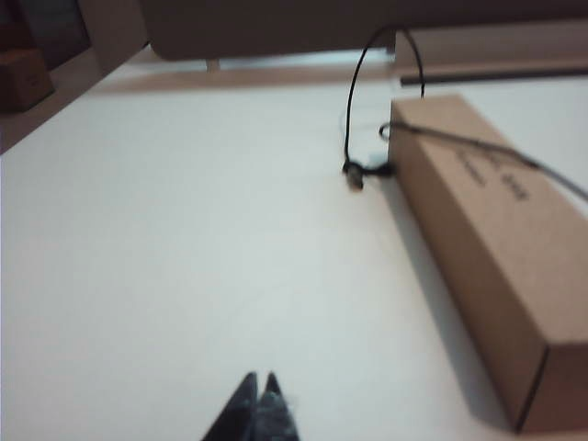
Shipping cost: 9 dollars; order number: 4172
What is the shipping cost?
The shipping cost is 9 dollars.

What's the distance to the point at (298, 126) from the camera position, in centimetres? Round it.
54 cm

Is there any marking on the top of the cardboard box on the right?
Yes, there are some dark, blurry markings on its top that look like writing.

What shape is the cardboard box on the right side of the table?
It is a long rectangular block.

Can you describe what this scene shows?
The photo looks across a white tabletop with a long brown cardboard box on the right and a dark cable with a small dark end lying near it. Part of a dark gripper shows at the bottom edge, and another brown box is partly visible in the upper left corner. The image is somewhat blurry.

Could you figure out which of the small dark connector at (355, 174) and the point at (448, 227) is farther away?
the small dark connector at (355, 174)

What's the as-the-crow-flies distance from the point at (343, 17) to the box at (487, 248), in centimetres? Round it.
59 cm

